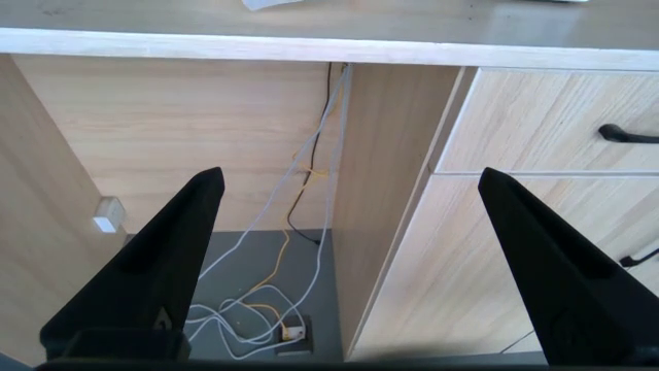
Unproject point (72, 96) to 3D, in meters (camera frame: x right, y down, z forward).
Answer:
(-0.635, -0.236, 0.845)

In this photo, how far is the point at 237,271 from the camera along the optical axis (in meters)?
1.212

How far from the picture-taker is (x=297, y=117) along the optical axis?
94.0 cm

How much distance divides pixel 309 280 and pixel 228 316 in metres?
0.285

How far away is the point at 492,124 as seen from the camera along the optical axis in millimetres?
322

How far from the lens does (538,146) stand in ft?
1.149

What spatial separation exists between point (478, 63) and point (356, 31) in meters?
0.096

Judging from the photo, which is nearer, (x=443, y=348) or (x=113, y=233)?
(x=443, y=348)

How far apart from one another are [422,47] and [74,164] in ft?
3.497

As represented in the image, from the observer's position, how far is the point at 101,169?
102.8cm

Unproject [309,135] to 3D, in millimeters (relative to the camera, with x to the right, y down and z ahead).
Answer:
(-66, -162, 987)

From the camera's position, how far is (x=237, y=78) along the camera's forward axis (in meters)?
0.844

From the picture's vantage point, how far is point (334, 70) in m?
0.833

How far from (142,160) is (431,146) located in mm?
934

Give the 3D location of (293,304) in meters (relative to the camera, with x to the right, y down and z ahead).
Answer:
(-0.127, 0.368, 1.150)

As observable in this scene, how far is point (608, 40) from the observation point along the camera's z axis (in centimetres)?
28.5

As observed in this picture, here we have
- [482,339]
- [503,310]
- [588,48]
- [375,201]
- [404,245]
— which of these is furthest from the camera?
[482,339]

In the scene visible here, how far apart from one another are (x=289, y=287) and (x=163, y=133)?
0.623 meters

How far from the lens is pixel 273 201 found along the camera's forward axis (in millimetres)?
1195

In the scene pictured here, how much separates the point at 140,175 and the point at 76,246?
0.258 meters

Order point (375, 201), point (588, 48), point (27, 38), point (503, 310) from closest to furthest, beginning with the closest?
point (27, 38) < point (588, 48) < point (375, 201) < point (503, 310)

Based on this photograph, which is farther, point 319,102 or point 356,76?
point 319,102

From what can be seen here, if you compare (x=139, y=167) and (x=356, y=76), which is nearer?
(x=356, y=76)
